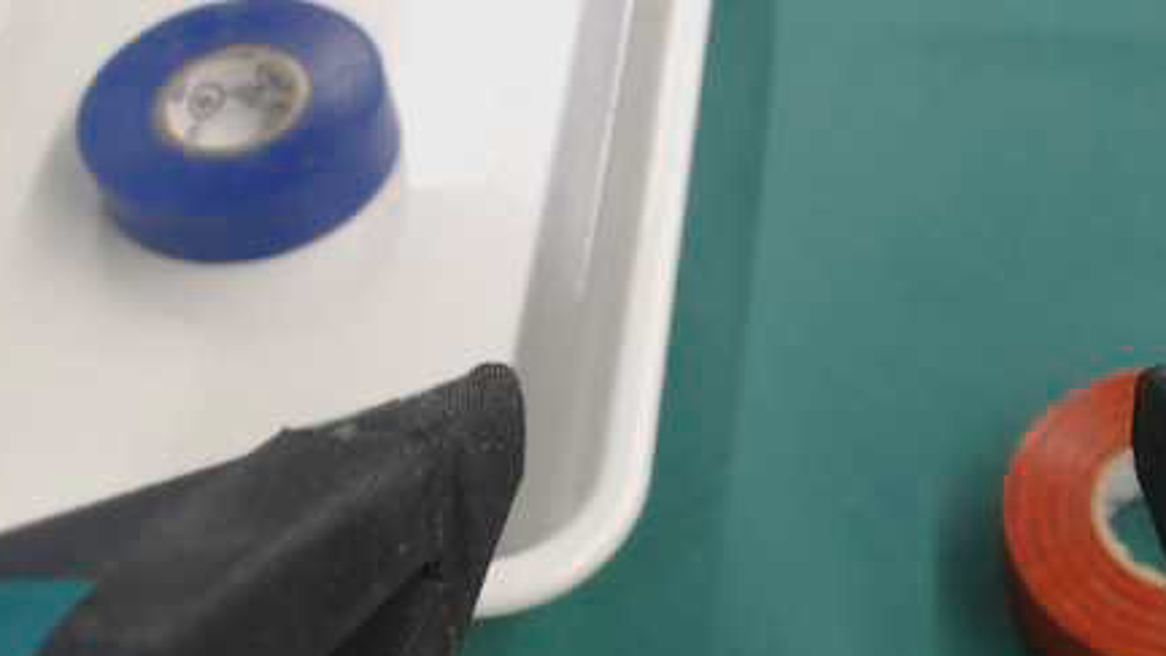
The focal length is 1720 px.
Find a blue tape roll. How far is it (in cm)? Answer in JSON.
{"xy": [233, 130], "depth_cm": 43.5}
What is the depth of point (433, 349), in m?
0.406
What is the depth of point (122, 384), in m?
0.400
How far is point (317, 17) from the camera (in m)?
0.441
